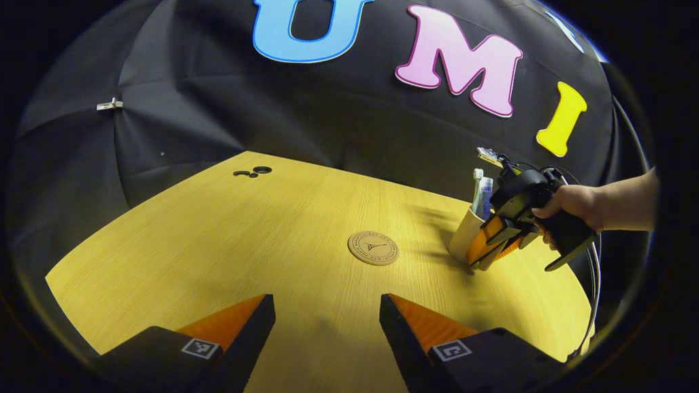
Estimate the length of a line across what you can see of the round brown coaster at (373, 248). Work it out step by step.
True size ≈ 8.4 cm
Edge pixels: (348, 240), (397, 256)
Size in the image = √((397 − 348)² + (256 − 240)²) = 52 px
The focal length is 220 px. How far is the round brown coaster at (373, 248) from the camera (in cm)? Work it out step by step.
Depth = focal length × true size ÷ size in the image = 220 × 8.4 ÷ 52 = 35.5 cm
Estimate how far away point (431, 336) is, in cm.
8.4
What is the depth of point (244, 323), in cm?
9.9
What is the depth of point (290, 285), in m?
0.246
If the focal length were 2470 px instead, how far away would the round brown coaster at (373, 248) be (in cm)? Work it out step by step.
Depth = focal length × true size ÷ size in the image = 2470 × 8.4 ÷ 52 = 399.0 cm
